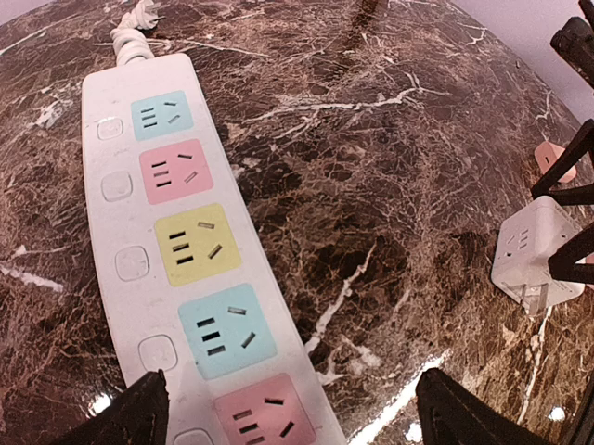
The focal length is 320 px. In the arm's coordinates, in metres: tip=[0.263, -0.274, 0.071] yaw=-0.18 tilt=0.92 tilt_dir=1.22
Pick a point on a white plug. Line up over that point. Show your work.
White plug: at (533, 234)
Going straight down, the gripper lands at: (280, 389)
Gap right in the picture ~ 0.166 m
Gap up in the picture ~ 0.075 m
Picture right, in the arm's axes = (cos(yaw), sin(yaw)) = (cos(-0.18), sin(-0.18)) = (0.984, -0.179)
Picture up, in the arm's axes = (-sin(yaw), cos(yaw)) = (0.179, 0.984)
Move = gap right * picture right + gap up * picture up = 0.166 * (0.984, -0.179) + 0.075 * (0.179, 0.984) = (0.177, 0.044) m
Goal = tip + move = (0.263, -0.274) + (0.177, 0.044) = (0.440, -0.230) m
Distance to move = sqrt(0.177**2 + 0.044**2) = 0.182 m
Lined up to begin with (within 0.02 m)? 0.182 >= 0.02, so no
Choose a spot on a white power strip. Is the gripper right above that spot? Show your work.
White power strip: at (197, 311)
Going straight down, the gripper lands at: (280, 389)
Gap right in the picture ~ -0.035 m
Gap up in the picture ~ 0.031 m
Picture right, in the arm's axes = (cos(yaw), sin(yaw)) = (cos(-0.18), sin(-0.18)) = (0.984, -0.179)
Picture up, in the arm's axes = (-sin(yaw), cos(yaw)) = (0.179, 0.984)
Move = gap right * picture right + gap up * picture up = -0.035 * (0.984, -0.179) + 0.031 * (0.179, 0.984) = (-0.029, 0.037) m
Goal = tip + move = (0.263, -0.274) + (-0.029, 0.037) = (0.234, -0.237) m
Distance to move = sqrt((-0.029)**2 + 0.037**2) = 0.047 m
Lined up (within 0.02 m)? 0.047 >= 0.02, so no
